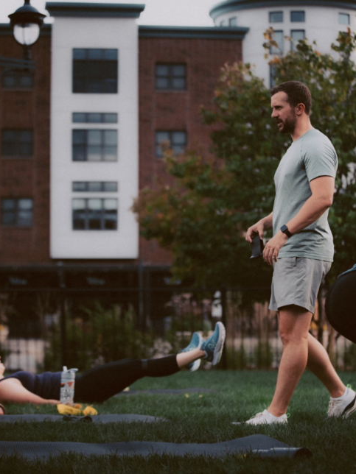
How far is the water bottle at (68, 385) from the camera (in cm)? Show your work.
Endpoints: (70, 368), (65, 404)
Actual span ~ 30.0 cm
Span in pixels = sqrt((70 - 65)**2 + (404 - 368)**2) = 36 px
Focal length ~ 730 px
Distance from the camera = focal length * actual span / span in pixels = 730 * 30.0 / 36 = 608.3 cm
